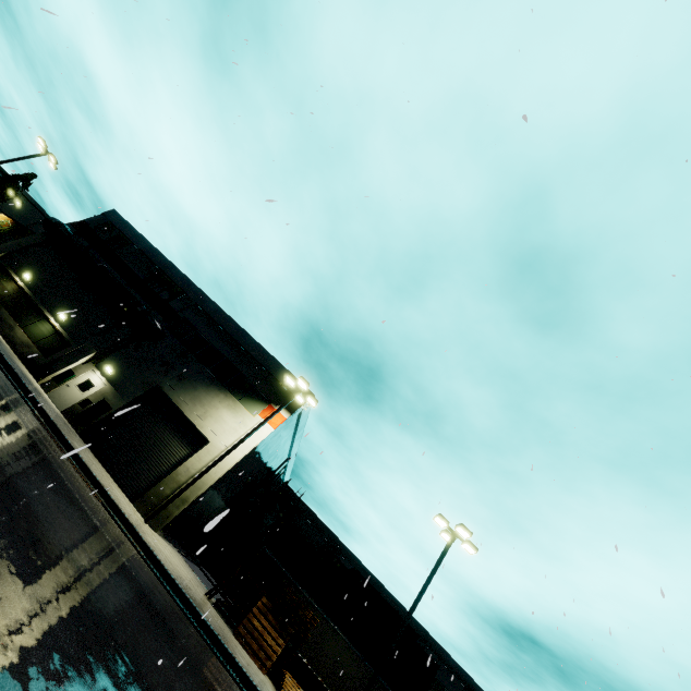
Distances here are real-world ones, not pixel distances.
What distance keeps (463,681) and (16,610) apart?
44.3m

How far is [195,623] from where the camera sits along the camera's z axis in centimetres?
1021

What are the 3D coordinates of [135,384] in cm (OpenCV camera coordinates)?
(-1261, 235, 2075)

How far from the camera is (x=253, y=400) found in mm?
21920

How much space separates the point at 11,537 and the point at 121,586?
3456mm

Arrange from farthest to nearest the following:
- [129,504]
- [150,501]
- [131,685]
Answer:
[150,501], [129,504], [131,685]

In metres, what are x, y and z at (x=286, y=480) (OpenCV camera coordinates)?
(-6.49, 14.42, 37.10)

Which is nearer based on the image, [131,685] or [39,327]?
[131,685]

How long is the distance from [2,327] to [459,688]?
156 ft

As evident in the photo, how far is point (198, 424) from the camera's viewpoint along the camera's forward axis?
66.2 ft

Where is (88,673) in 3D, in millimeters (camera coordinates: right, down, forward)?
(-2676, 3402, 3597)

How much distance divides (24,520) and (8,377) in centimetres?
1137

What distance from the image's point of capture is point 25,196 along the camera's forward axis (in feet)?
233

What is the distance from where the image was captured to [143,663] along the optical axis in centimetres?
502

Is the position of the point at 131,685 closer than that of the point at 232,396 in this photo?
Yes

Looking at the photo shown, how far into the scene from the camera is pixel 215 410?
20895mm

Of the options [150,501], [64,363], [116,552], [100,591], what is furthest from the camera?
[64,363]

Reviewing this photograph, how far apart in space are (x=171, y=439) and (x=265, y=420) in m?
5.55

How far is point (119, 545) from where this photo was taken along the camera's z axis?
30.3ft

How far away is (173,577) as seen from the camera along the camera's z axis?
36.4ft

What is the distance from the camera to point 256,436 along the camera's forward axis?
20.3m

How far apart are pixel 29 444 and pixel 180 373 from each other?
13444 mm

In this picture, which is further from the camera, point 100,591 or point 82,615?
point 100,591
